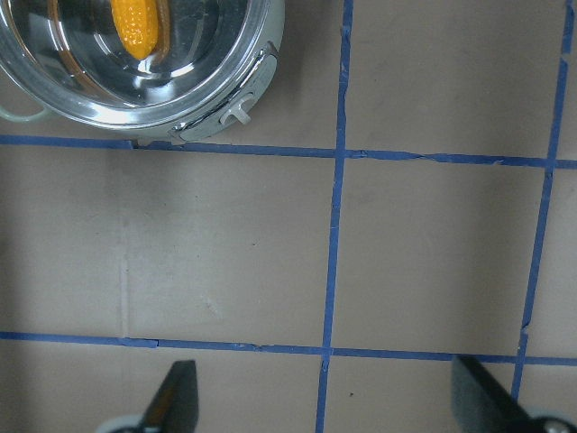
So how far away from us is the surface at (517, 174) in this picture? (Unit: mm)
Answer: Looks like 468 mm.
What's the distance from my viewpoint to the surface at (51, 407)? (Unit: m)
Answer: Around 0.524 m.
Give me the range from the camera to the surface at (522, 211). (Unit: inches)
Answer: Roughly 18.7 in.
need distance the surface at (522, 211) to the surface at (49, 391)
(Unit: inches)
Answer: It's about 24.2 in.
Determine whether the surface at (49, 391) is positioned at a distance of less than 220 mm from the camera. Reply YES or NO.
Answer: NO
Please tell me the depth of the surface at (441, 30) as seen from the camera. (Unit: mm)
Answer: Depth: 443 mm.
